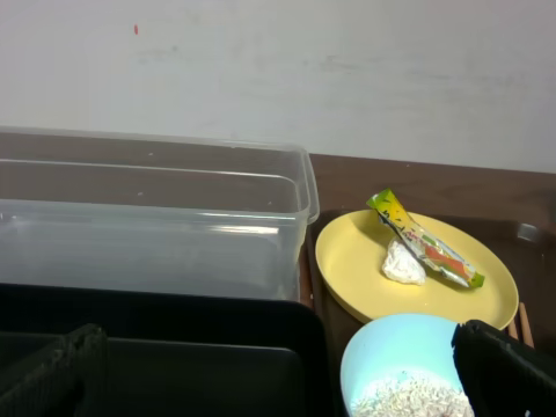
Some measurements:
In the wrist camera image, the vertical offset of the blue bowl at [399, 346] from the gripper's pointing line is 13 centimeters down.
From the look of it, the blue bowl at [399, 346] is 27 centimeters from the camera.
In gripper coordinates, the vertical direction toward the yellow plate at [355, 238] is down.
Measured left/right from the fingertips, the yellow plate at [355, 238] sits 8 centimeters to the right.
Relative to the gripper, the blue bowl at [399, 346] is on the right.
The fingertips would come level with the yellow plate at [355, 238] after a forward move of 28 centimeters.
